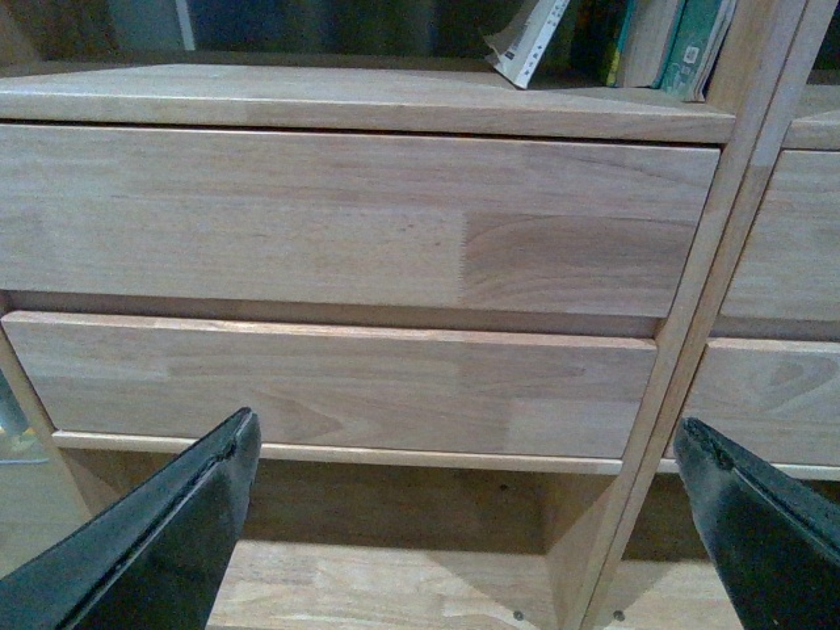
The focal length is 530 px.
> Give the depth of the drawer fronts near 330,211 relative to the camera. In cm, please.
37.5 centimeters
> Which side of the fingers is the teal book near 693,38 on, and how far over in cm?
right by 18.7 centimeters
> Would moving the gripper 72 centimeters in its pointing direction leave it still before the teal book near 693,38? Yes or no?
no
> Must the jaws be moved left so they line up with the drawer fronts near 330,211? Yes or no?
yes
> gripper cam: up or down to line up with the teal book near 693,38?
up
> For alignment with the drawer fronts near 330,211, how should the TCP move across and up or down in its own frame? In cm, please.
left by 7.2 centimeters, down by 5.0 centimeters
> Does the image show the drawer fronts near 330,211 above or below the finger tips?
above
